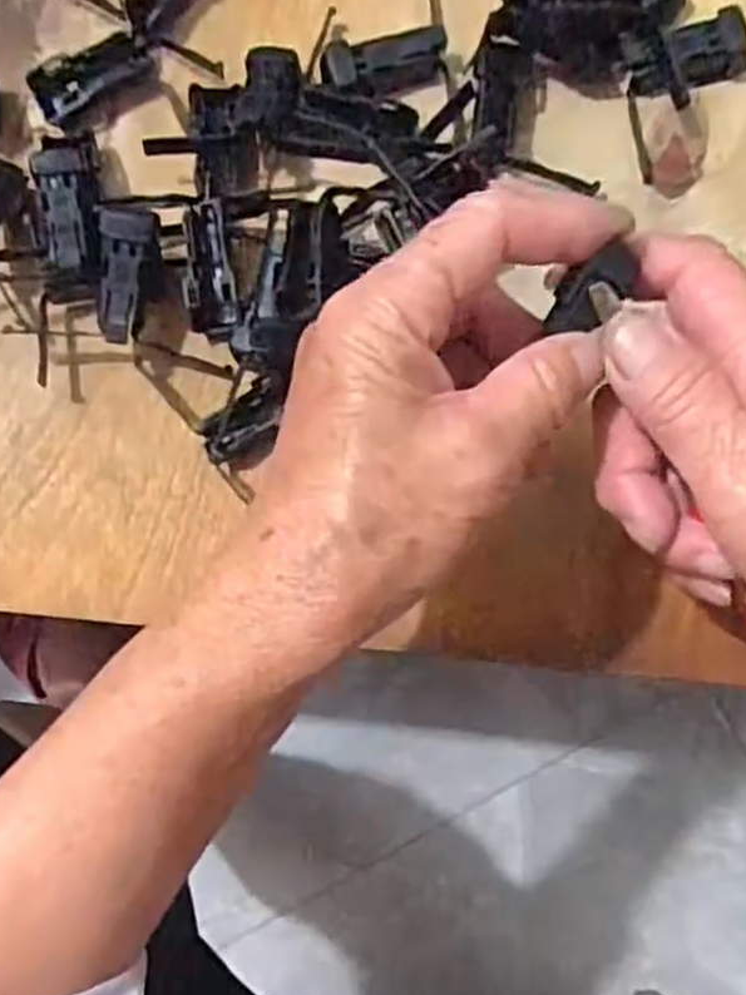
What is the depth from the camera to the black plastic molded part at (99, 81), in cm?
35.2
